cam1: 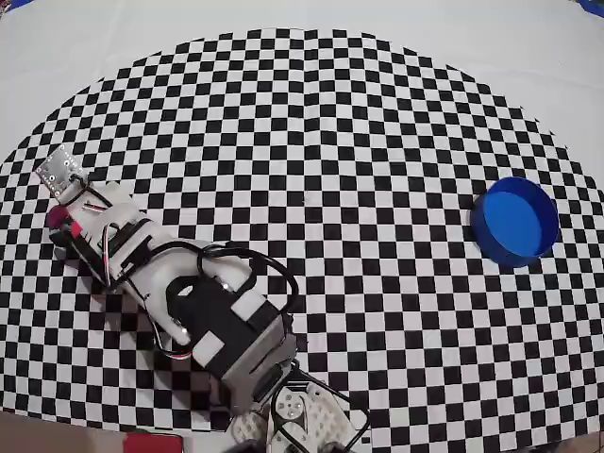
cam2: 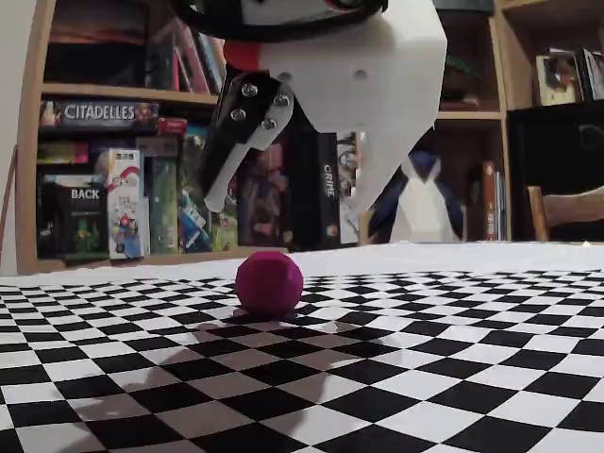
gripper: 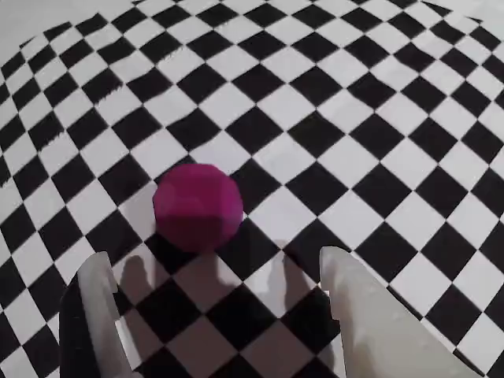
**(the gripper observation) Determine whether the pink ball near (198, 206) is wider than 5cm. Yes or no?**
No

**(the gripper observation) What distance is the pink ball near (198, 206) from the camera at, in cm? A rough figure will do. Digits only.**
14

